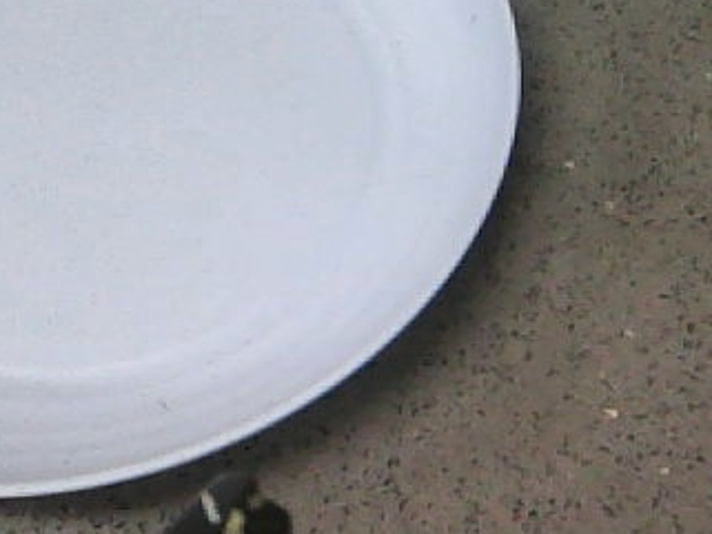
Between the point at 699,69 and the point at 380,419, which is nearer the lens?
the point at 380,419
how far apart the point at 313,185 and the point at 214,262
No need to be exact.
3 centimetres
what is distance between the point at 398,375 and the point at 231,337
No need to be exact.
4 centimetres
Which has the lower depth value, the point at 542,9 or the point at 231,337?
the point at 231,337
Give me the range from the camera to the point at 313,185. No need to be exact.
30 centimetres
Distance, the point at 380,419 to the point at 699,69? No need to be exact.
14 centimetres
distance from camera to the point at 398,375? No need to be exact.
27 centimetres
